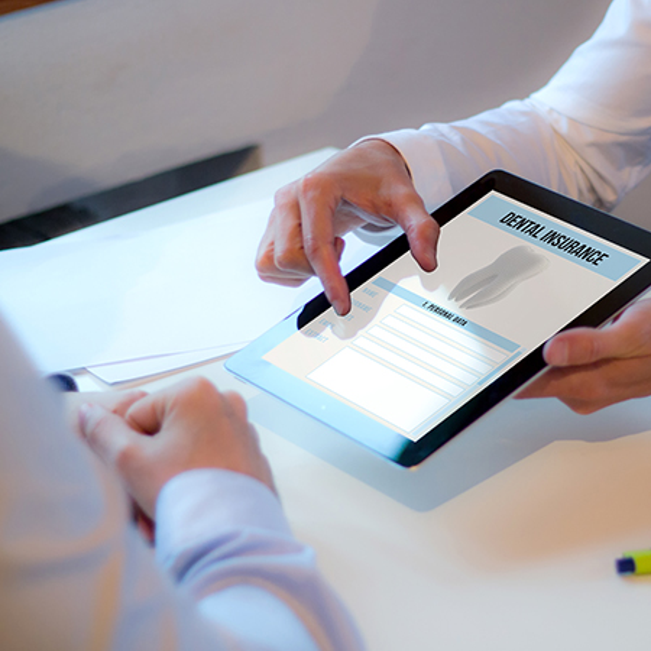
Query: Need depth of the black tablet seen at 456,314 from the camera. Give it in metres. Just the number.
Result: 0.775
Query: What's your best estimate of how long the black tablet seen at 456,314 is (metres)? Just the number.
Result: 0.252
